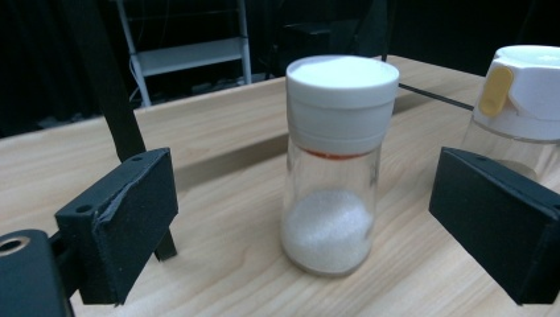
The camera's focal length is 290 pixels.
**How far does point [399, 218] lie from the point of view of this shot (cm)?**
27.3 centimetres

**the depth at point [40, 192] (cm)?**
33.4 centimetres

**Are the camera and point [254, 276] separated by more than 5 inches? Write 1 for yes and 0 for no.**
1

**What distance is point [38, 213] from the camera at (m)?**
0.304 metres

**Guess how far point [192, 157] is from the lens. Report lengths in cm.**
37.3 centimetres

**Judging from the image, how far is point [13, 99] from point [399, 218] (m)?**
2.203 metres

